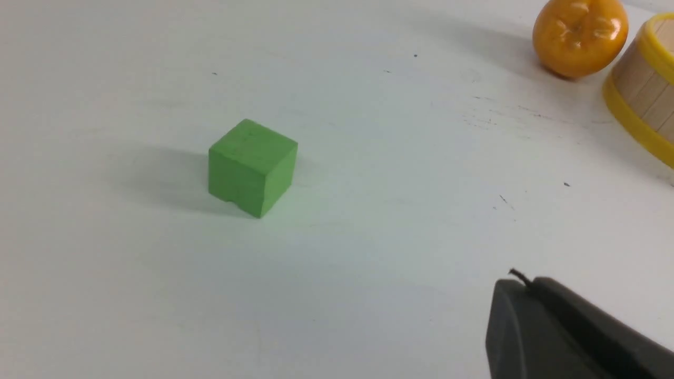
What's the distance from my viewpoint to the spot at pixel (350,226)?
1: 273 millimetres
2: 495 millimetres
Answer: 1
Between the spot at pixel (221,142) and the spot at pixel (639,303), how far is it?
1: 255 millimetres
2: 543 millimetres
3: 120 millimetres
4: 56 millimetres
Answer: 1
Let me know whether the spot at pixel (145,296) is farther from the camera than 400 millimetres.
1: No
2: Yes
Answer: 1
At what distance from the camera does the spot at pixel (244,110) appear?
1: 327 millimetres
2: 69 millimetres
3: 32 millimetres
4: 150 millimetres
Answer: 1
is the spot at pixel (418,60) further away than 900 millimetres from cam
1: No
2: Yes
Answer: 1
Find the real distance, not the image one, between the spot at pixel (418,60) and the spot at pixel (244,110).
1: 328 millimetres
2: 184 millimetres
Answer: 2
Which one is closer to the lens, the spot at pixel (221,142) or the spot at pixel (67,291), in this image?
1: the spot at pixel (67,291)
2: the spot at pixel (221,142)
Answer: 1
